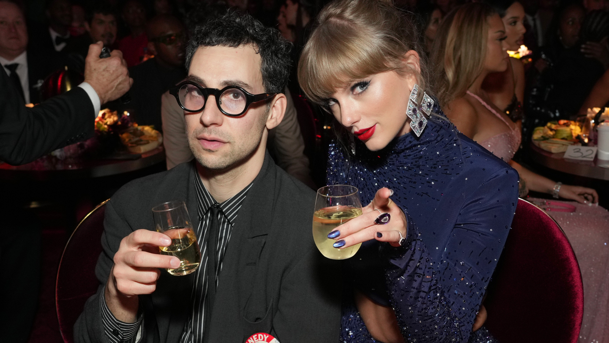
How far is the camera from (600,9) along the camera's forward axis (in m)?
5.74

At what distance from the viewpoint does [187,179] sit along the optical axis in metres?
1.75

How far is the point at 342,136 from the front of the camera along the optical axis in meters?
1.81

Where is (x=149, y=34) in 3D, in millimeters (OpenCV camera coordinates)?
(-1529, -1355, 4512)

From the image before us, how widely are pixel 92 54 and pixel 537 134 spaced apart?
11.2ft

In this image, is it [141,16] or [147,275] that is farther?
[141,16]

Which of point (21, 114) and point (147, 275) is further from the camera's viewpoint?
point (21, 114)

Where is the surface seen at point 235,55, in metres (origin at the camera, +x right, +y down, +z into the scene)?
(-0.24, -0.41, 1.60)

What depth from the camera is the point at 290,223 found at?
5.21ft

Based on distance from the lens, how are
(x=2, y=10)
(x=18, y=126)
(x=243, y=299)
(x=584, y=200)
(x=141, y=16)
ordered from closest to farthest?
(x=243, y=299), (x=18, y=126), (x=584, y=200), (x=2, y=10), (x=141, y=16)

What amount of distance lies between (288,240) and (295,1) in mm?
5270

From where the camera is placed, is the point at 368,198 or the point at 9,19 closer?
the point at 368,198

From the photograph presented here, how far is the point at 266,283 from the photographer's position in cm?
154

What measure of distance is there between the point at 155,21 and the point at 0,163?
1.83 m

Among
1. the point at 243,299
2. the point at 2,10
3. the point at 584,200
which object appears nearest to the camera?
the point at 243,299

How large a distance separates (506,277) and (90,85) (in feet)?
6.63

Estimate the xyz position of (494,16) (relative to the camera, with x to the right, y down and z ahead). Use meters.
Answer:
(1.22, -1.00, 2.94)

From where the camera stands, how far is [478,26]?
9.44ft

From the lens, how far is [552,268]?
4.86 feet

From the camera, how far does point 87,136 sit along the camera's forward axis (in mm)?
2166

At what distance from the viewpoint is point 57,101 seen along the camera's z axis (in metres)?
2.06

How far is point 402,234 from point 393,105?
523 millimetres

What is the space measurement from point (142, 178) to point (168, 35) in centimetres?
290
